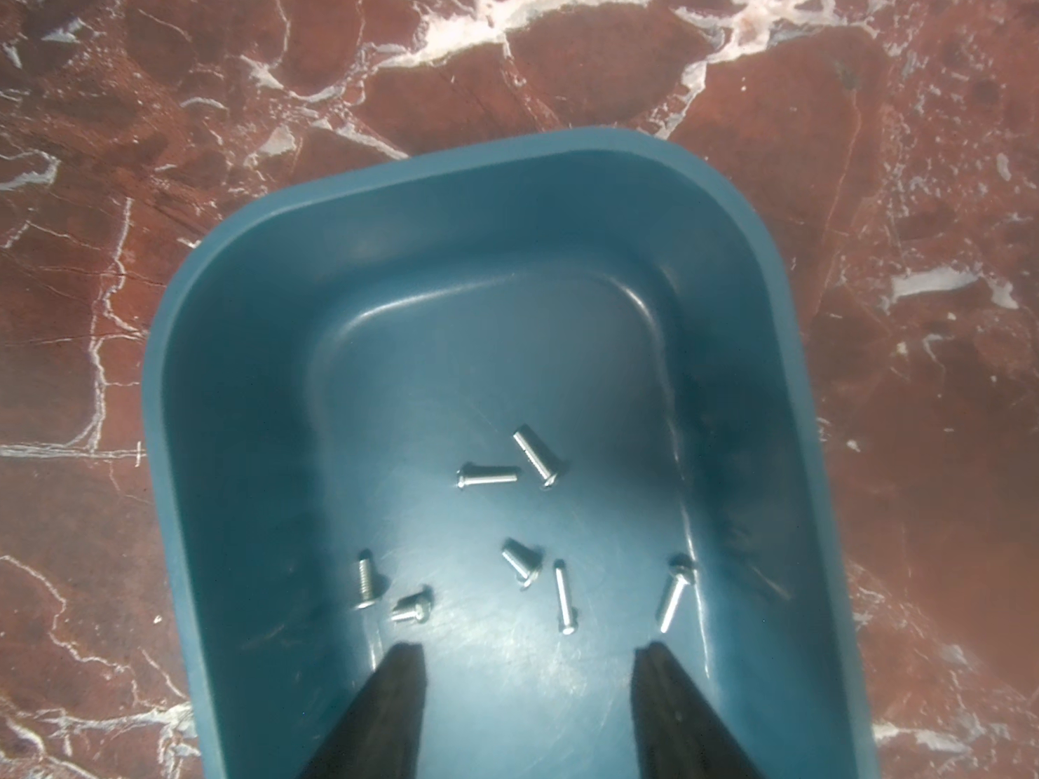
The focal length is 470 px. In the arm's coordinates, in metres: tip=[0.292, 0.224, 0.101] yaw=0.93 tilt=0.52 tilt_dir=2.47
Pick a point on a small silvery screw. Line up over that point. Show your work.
Small silvery screw: pixel (559, 565)
Going straight down, the gripper lands at: (526, 551)
Gap right in the picture: about 0.013 m
Gap up in the picture: about -0.005 m
Picture right, in the arm's axes = (cos(yaw), sin(yaw)) = (cos(0.93), sin(0.93)) = (0.598, 0.802)
Picture up, in the arm's axes = (-sin(yaw), cos(yaw)) = (-0.802, 0.598)
Move = gap right * picture right + gap up * picture up = 0.013 * (0.598, 0.802) + (-0.005) * (-0.802, 0.598) = (0.012, 0.007) m
New position = tip + move = (0.292, 0.224) + (0.012, 0.007) = (0.304, 0.231) m
Length of the move = sqrt(0.012^2 + 0.007^2) = 0.014 m
Lined up before moving (within 0.02 m)? 0.014 < 0.02, so yes
